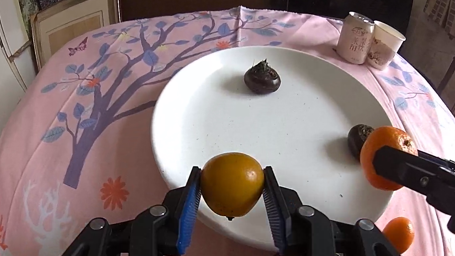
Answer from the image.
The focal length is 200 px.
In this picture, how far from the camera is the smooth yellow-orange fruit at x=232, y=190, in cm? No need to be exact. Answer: Its depth is about 10 cm.
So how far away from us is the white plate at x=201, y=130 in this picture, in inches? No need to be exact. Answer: Roughly 8 in.
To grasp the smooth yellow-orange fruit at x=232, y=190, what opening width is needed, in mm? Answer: 34 mm, roughly.
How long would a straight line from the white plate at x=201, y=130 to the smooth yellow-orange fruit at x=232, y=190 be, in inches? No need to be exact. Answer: About 4 in.
